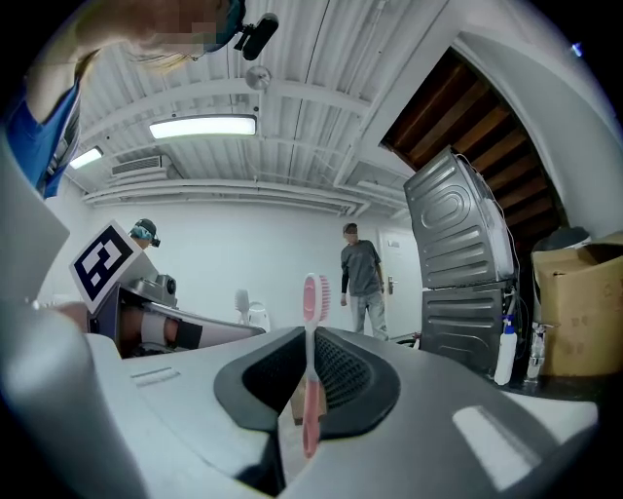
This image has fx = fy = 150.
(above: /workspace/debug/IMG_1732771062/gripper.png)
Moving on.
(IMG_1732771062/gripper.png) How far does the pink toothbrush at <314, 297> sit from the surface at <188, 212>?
2.94m
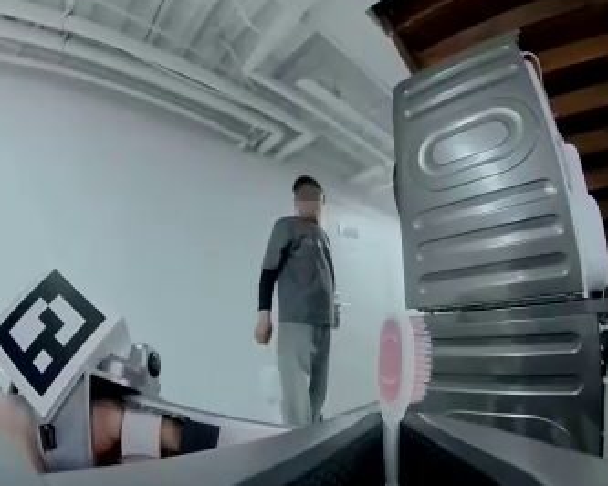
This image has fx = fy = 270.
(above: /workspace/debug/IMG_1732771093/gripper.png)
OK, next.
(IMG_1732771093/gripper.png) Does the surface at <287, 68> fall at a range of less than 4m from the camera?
yes
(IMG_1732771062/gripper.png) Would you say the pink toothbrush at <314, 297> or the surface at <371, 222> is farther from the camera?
the surface at <371, 222>
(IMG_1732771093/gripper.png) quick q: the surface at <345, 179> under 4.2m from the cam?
yes
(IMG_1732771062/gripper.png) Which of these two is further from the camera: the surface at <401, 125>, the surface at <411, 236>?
the surface at <411, 236>
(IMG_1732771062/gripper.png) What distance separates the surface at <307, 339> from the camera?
0.10m
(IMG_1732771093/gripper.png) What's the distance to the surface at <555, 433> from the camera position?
0.33m
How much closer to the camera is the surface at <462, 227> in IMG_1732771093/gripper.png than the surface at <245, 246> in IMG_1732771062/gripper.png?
1.49m
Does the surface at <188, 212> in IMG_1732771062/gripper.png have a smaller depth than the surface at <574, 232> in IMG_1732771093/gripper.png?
no
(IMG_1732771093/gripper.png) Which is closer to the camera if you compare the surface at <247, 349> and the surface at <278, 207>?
the surface at <247, 349>
